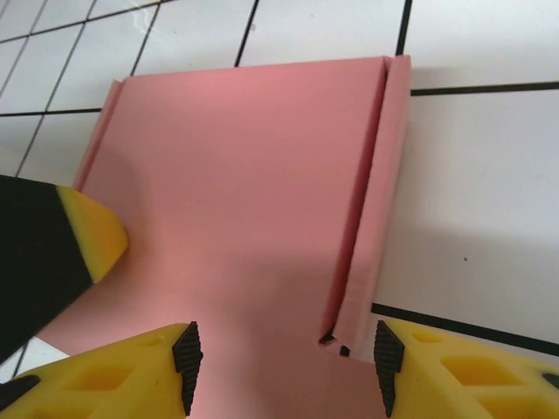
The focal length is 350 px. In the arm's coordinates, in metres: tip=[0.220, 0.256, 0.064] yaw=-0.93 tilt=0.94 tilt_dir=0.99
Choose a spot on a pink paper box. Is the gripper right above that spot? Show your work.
Pink paper box: pixel (247, 178)
Spot straight below the gripper: (311, 342)
Gap right in the picture: about -0.022 m
Gap up in the picture: about 0.061 m
Picture right, in the arm's axes = (cos(yaw), sin(yaw)) = (cos(-0.93), sin(-0.93)) = (0.598, -0.802)
Picture up, in the arm's axes = (-sin(yaw), cos(yaw)) = (0.802, 0.598)
Move = gap right * picture right + gap up * picture up = -0.022 * (0.598, -0.802) + 0.061 * (0.802, 0.598) = (0.036, 0.054) m
Goal = tip + move = (0.220, 0.256) + (0.036, 0.054) = (0.256, 0.310) m
Distance to move = sqrt(0.036^2 + 0.054^2) = 0.065 m
Lined up (within 0.02 m)? 0.065 >= 0.02, so no
